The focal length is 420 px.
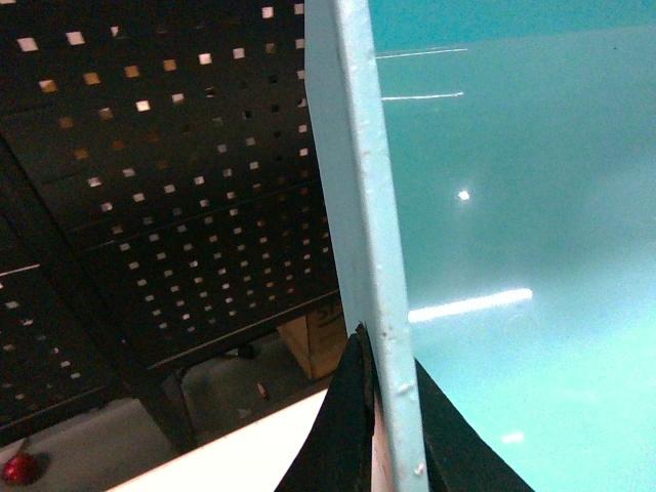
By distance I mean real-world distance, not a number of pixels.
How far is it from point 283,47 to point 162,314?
1.458 feet

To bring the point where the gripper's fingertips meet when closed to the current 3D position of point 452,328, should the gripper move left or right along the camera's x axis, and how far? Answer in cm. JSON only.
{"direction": "right", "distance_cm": 3.6}

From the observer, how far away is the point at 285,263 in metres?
0.74

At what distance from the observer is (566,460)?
0.505 ft

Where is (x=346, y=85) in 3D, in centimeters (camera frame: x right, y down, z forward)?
(0.1, -2.5, 6.1)

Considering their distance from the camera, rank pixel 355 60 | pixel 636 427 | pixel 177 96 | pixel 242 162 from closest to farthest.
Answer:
pixel 355 60
pixel 636 427
pixel 177 96
pixel 242 162

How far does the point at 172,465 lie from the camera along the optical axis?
1.249 ft

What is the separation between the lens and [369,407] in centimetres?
7.6

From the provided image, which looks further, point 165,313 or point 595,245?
point 165,313

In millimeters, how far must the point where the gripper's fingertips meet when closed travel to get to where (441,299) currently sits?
68

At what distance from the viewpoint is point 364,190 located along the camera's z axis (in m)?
0.06

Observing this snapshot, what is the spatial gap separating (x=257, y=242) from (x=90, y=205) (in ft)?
0.80

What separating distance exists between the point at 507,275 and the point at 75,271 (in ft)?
1.84

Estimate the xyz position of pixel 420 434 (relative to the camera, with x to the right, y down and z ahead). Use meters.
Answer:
(0.014, 0.030, 0.069)

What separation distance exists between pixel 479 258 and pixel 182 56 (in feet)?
1.36

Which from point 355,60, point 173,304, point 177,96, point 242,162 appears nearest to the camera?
point 355,60

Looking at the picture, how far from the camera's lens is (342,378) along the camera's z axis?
0.266ft

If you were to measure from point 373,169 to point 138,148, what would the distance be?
1.626 feet

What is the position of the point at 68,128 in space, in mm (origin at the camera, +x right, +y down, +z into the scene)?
(-283, -135, 433)

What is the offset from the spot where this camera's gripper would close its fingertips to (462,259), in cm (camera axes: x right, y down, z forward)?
(4.0, -2.1, 6.2)

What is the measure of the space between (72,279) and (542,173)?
585 mm

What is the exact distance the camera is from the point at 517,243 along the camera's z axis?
0.552ft

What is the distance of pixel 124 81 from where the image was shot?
0.43m

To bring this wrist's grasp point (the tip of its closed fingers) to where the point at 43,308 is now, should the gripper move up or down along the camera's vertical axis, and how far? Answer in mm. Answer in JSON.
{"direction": "down", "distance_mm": 47}

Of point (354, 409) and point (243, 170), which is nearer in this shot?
point (354, 409)

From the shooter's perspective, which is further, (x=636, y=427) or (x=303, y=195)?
(x=303, y=195)

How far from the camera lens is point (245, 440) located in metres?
0.40
